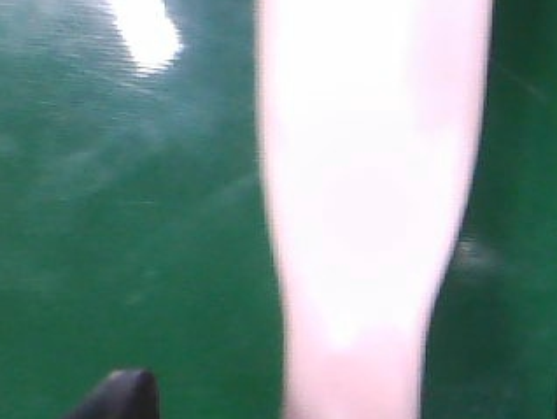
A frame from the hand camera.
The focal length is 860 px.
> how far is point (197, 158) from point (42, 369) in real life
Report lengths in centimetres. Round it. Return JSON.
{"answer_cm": 7}
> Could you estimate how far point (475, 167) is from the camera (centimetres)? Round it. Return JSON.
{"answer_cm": 20}
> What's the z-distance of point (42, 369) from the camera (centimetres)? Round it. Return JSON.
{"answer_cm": 22}
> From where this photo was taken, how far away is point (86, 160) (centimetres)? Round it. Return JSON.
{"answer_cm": 21}
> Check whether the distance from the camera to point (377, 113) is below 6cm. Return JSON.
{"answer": false}
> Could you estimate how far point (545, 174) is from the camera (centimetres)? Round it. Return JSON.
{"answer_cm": 20}
